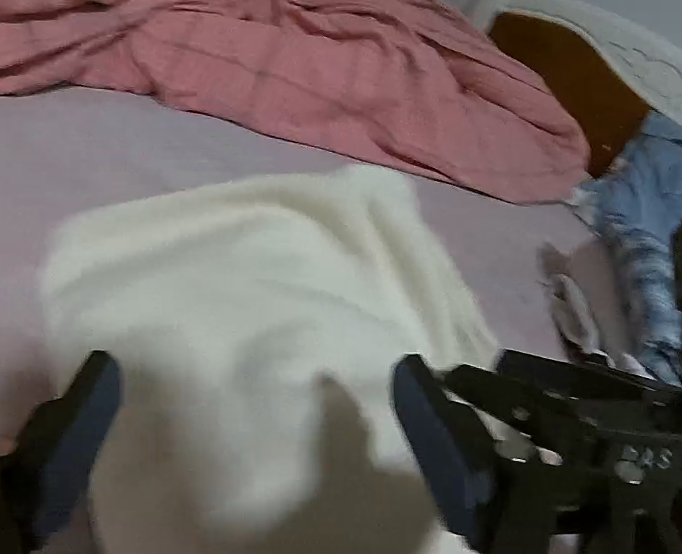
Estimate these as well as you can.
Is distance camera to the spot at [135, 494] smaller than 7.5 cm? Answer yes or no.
no
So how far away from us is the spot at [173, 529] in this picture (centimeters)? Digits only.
14.0
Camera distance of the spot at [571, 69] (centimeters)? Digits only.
108.9
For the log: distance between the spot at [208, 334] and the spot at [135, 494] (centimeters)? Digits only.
7.2
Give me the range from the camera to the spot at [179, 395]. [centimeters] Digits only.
15.9
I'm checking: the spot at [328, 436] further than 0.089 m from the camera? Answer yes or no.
yes
